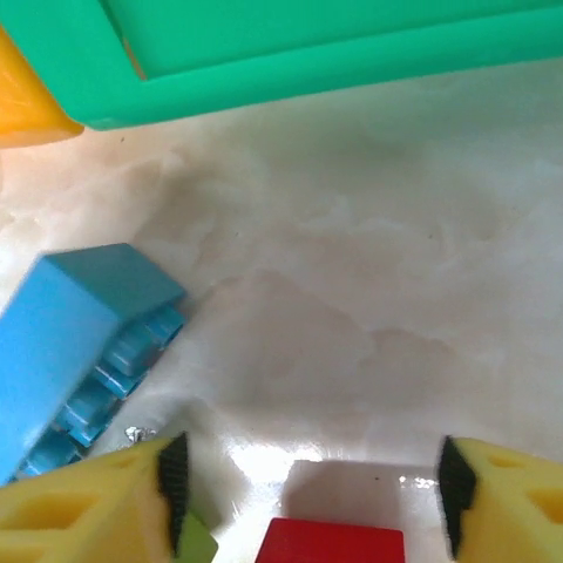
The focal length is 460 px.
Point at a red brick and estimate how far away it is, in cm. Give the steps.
Position in the image: (331, 543)
Edge pixels: (264, 540), (404, 540)
Apparent span = 404 - 264 = 140 px
Actual span ≈ 3.2 cm
Distance = focal length × actual span / apparent span = 460 × 3.2 / 140 = 10.5 cm
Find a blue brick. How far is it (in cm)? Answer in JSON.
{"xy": [47, 365], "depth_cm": 8.8}
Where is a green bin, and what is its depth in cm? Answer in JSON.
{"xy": [345, 46], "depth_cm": 7.0}
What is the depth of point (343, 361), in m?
0.109
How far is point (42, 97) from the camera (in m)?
0.079
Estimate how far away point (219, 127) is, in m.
0.107
